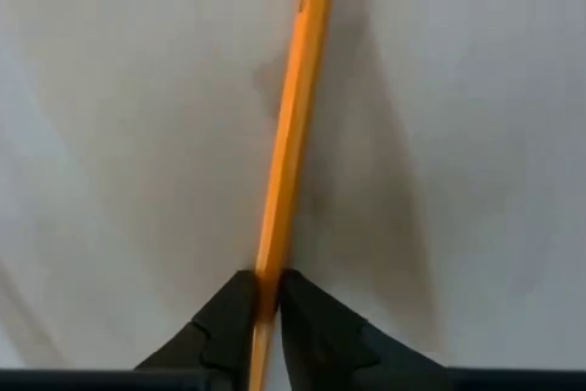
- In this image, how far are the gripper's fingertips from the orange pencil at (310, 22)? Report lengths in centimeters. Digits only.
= 6.7
